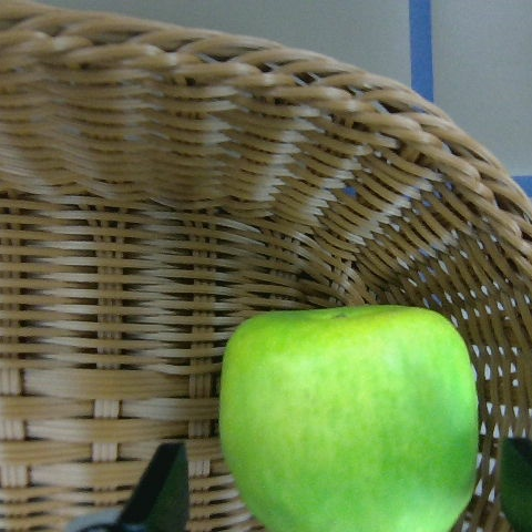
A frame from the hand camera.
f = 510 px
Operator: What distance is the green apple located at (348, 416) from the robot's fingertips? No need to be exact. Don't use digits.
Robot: two centimetres
